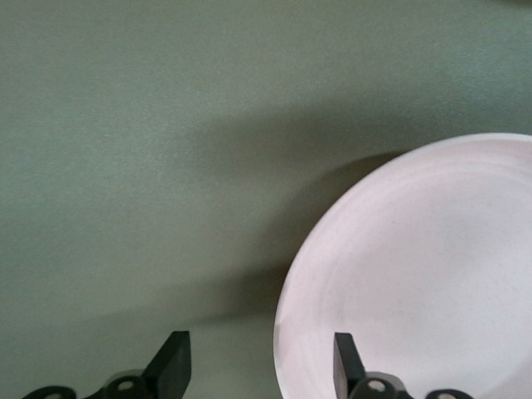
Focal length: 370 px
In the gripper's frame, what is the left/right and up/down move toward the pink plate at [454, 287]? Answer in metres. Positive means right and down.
[0.10, -0.02]

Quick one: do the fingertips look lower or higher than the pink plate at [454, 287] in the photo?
lower

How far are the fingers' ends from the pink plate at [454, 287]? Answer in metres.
0.12

